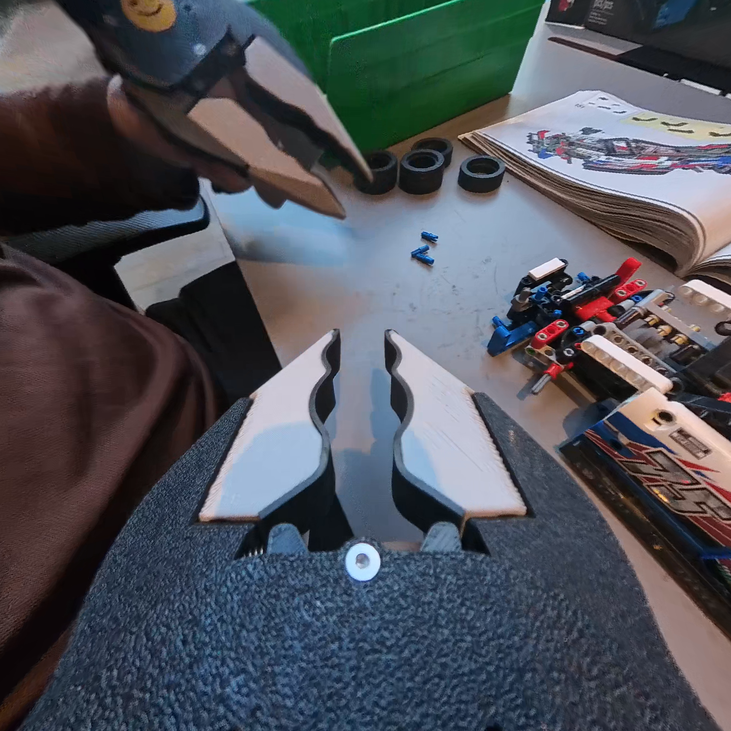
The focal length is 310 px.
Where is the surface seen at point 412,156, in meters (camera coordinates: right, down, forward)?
(0.047, -0.208, 0.306)

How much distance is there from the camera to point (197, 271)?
1.31m

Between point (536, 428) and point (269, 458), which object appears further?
point (536, 428)

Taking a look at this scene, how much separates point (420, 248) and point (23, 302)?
26.8cm

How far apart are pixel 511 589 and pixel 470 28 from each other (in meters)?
0.46

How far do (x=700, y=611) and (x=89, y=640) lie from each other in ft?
0.71

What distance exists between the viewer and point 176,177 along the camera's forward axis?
0.25m

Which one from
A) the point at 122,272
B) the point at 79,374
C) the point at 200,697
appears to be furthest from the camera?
the point at 122,272

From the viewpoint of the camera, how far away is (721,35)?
15.04 inches

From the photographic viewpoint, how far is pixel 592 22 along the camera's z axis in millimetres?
485

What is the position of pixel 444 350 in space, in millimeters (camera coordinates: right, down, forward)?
(54, -11, 212)

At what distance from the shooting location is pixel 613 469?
156 mm

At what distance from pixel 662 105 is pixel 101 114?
1.848 ft

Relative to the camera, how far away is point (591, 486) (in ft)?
0.53

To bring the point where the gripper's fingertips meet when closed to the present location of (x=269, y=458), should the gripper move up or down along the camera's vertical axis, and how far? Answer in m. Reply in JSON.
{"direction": "down", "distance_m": 0.037}

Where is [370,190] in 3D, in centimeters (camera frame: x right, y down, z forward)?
(0.5, -17.7, 31.0)

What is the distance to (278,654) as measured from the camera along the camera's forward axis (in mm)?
42

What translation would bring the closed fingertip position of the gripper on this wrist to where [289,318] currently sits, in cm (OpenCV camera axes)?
(-5.8, -2.3, 8.5)

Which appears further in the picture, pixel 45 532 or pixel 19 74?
pixel 19 74

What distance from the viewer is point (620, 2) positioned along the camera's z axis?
0.45 m

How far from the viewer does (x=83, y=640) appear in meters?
0.05

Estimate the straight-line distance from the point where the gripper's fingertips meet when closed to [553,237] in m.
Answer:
0.21

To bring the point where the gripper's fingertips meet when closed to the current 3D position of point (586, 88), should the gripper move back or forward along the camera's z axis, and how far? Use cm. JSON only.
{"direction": "forward", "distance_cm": 23.9}

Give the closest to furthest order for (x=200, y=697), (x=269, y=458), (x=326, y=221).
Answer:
(x=200, y=697) → (x=269, y=458) → (x=326, y=221)

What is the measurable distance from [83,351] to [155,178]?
0.503 ft

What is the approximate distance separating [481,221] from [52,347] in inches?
12.80
